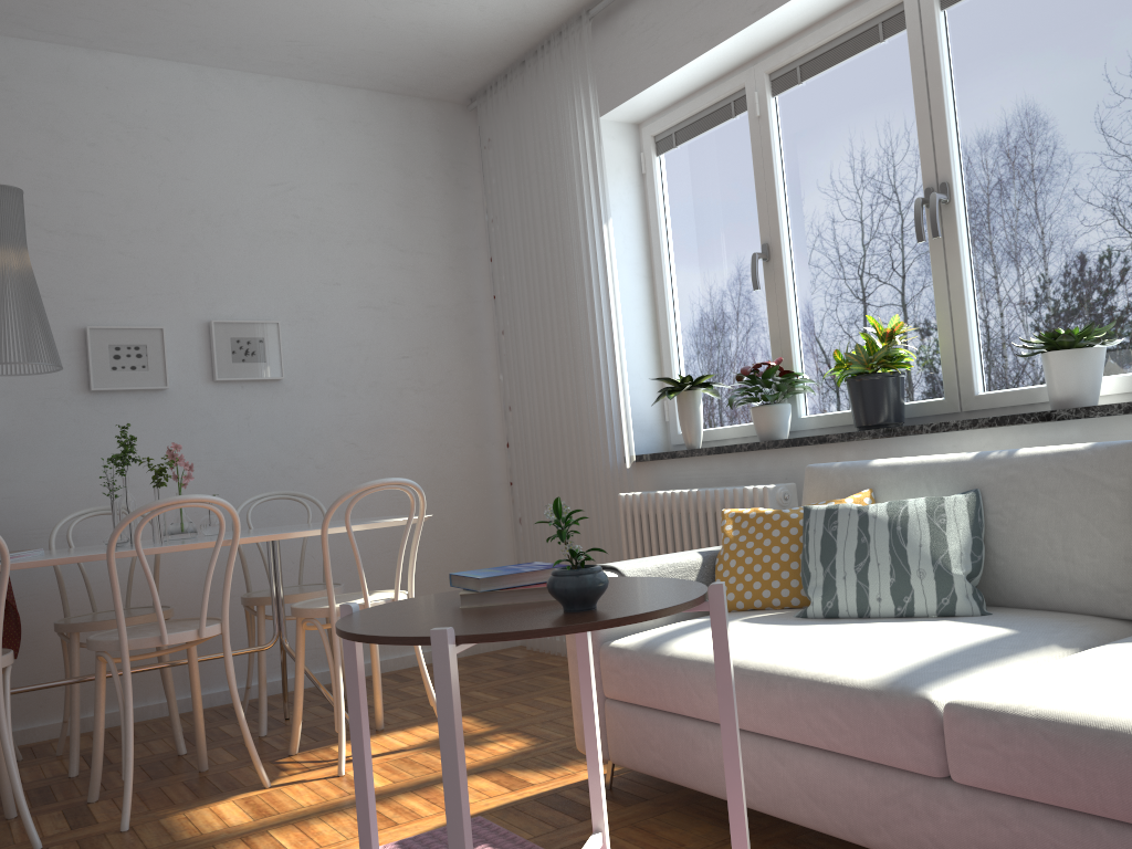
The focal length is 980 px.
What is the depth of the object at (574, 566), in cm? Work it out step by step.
Opposite edges: (559, 496), (579, 612)
True size ≈ 17.9 cm
Apparent size = √((579 - 559)² + (612 - 496)²) = 118 px
Distance = focal length · true size / apparent size = 980 · 17.9 / 118 = 148.7 cm
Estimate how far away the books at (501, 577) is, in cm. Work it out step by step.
Opposite edges: (450, 584), (551, 571)
True size ≈ 17.9 cm
Apparent size = √((551 - 450)² + (584 - 571)²) = 102 px
Distance = focal length · true size / apparent size = 980 · 17.9 / 102 = 172.0 cm
